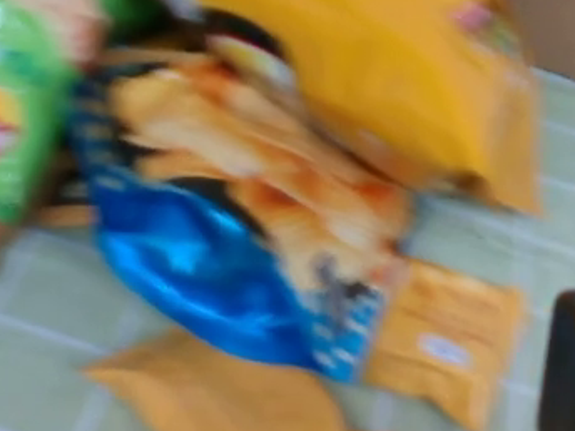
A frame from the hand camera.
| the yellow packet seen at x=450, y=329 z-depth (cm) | 35.6 |
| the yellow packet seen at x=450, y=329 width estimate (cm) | 4.7 |
